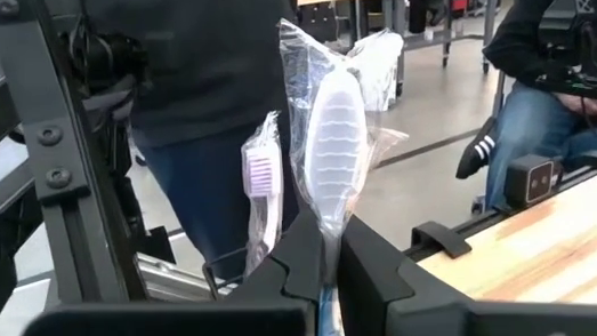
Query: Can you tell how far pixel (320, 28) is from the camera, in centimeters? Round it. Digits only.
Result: 362
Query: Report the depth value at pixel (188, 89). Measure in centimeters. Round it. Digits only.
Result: 66
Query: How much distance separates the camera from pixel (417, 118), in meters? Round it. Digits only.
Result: 3.09
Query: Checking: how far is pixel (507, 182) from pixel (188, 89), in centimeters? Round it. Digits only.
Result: 52
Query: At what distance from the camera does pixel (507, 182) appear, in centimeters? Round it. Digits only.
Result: 44
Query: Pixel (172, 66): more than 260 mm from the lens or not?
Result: yes
